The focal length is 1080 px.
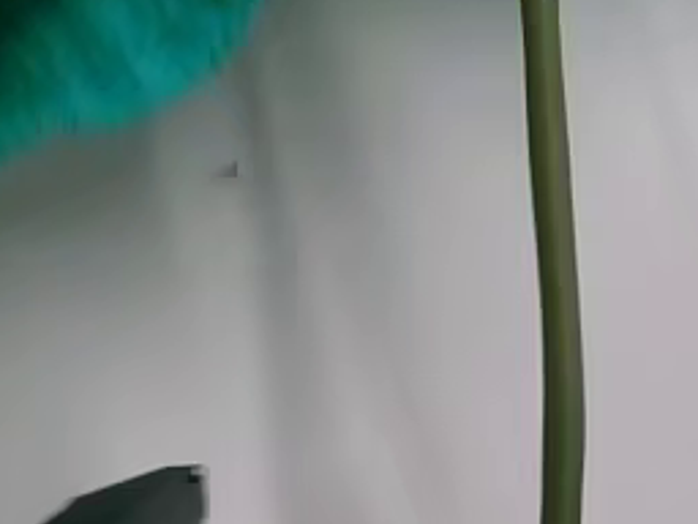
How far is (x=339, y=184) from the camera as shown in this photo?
0.648ft

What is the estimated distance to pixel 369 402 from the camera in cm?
18.7

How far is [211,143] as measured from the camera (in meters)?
0.19

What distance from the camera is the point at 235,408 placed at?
0.570 feet

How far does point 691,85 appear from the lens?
27.4 cm

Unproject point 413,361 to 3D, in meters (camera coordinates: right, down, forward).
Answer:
(0.012, 0.018, 0.194)

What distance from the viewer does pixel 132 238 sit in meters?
0.17

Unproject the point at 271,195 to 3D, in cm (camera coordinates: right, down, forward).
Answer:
(-1.3, -1.1, 19.0)

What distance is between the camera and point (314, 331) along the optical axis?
7.32 inches

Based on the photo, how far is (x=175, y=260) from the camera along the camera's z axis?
0.576 feet

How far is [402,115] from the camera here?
0.682 feet
